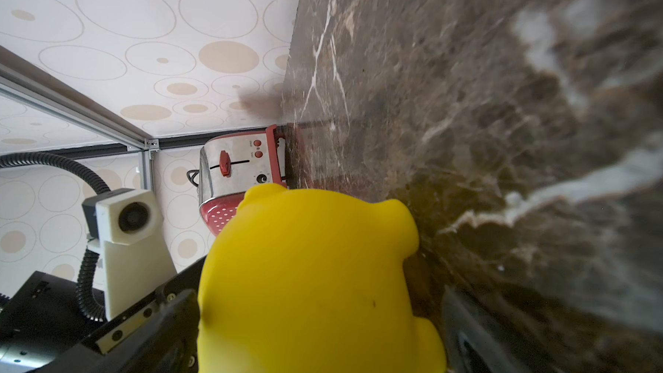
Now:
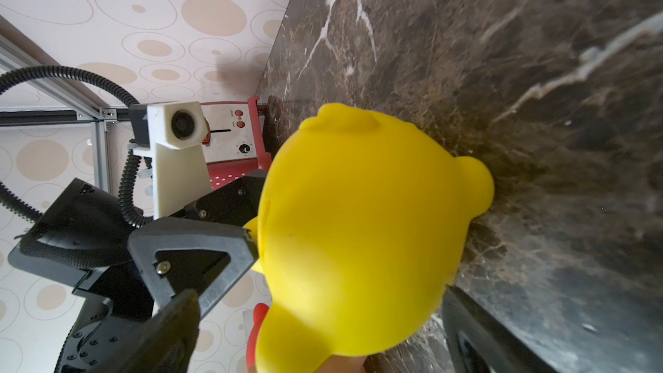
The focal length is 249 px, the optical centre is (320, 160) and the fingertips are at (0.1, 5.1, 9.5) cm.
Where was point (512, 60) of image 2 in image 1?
[449, 174]
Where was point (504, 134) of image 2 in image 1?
[449, 251]
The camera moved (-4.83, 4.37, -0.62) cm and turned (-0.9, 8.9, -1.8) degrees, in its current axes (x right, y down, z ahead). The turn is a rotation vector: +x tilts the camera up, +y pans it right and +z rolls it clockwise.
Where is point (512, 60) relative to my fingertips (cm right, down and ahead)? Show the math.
In image 1: (449, 174)
Lens distortion: small
Without the rotation = (449, 174) rotated by (0.9, -8.9, 1.8) degrees = (403, 173)
Parallax in y = 173 - 60 = 113 px
Pixels from centre = 173 - 160 = 13 px
Depth = (focal length * move down - pixels from centre * move ahead) / parallax = (249 * 4.37 - 13 * (-0.62)) / 113 = (1088.13 - (-8.06)) / 113 = 1096.19 / 113 = 9.7 cm
Right of the camera: about 7.5 cm
Down from the camera: about -3.6 cm
From the fingertips = (right, down, depth) - fingertips = (7.5, -3.6, 9.7) - (0.1, 5.1, 9.5) = (7.4, -8.7, 0.2) cm
Would the fingertips close on that exact spot? no
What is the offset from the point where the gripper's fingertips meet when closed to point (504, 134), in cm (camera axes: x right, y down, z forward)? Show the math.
In image 1: (449, 251)
Lens distortion: small
Without the rotation = (449, 251) rotated by (0.9, -8.9, 1.8) degrees = (400, 244)
Parallax in y = 244 - 134 = 110 px
Pixels from centre = 244 - 160 = 84 px
Depth = (focal length * move down - pixels from centre * move ahead) / parallax = (249 * 4.37 - 84 * (-0.62)) / 110 = (1088.13 - (-52.08)) / 110 = 1140.21 / 110 = 10.4 cm
Right of the camera = (x - centre x) * depth / focal length = (504 - 320) * 10.4 / 249 = 7.7 cm
Down from the camera = (y - centre y) * depth / focal length = (134 - 160) * 10.4 / 249 = -1.1 cm
From the fingertips = (right, down, depth) - fingertips = (7.7, -1.1, 10.4) - (0.1, 5.1, 9.5) = (7.6, -6.2, 0.9) cm
Would the fingertips close on that exact spot? no
